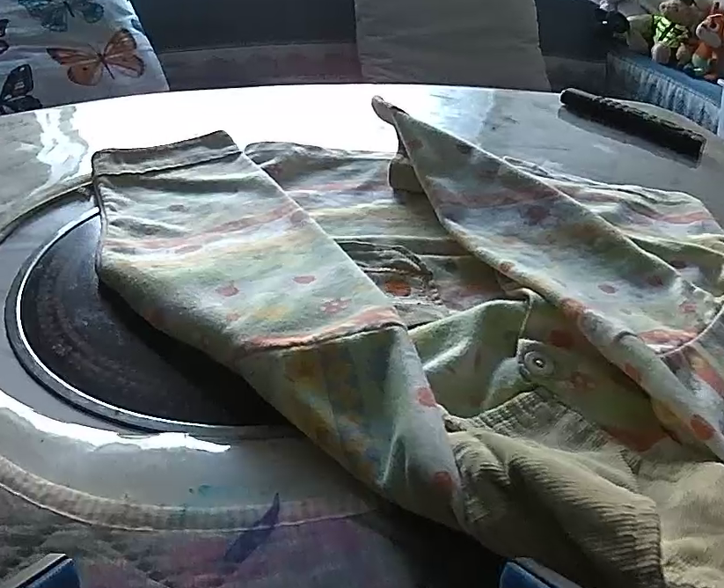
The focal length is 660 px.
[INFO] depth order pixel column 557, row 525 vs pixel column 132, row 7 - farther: Pixel column 132, row 7.
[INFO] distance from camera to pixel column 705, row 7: 179.4 cm.
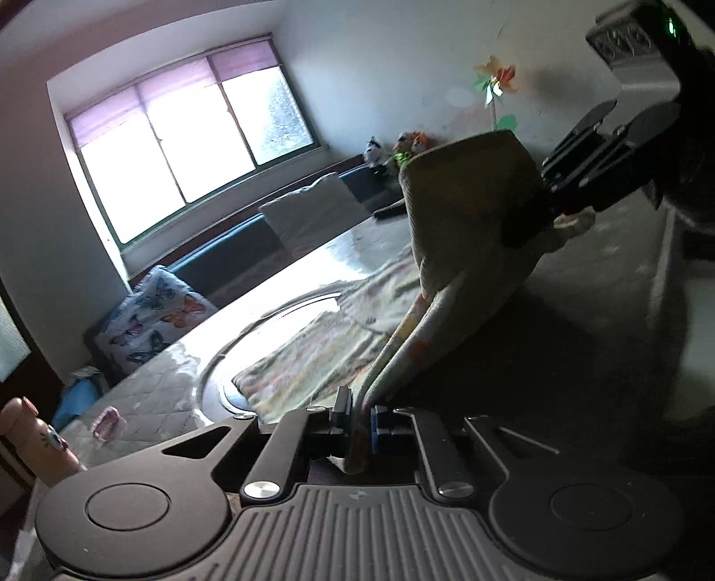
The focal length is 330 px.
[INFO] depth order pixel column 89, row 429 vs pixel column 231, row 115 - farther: Pixel column 231, row 115.
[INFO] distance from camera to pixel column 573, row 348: 21.9 cm.
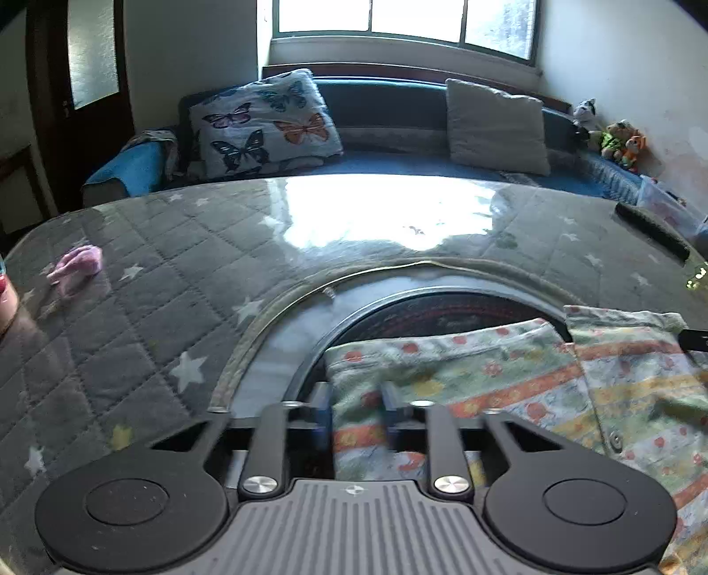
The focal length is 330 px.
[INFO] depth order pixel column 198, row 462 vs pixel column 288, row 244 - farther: Pixel column 288, row 244.
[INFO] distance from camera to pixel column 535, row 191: 40.9 cm.
